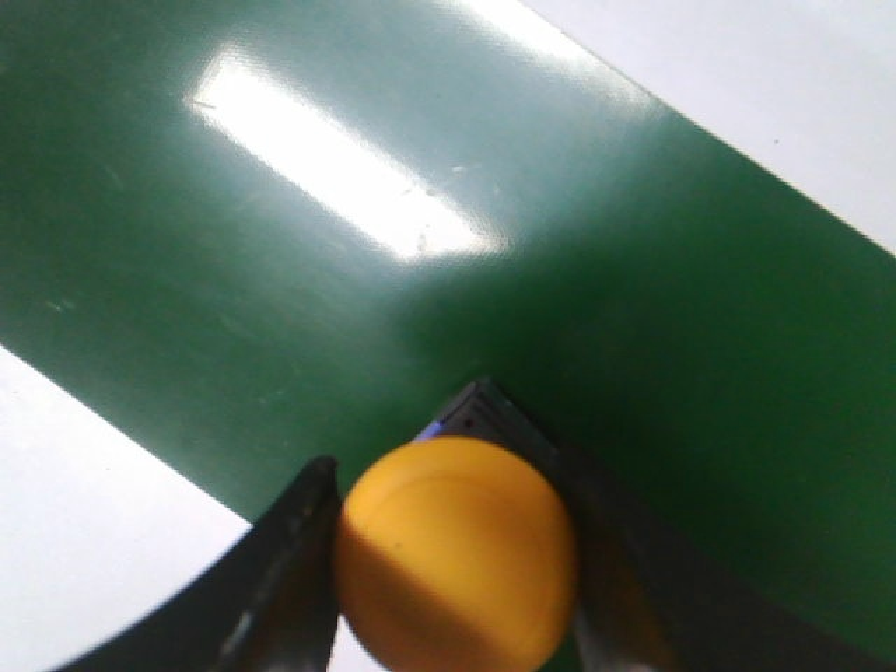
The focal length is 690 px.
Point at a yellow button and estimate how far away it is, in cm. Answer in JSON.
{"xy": [455, 542], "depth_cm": 9.4}
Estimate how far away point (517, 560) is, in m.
0.093
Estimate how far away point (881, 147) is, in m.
0.236
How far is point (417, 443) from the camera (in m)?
0.105
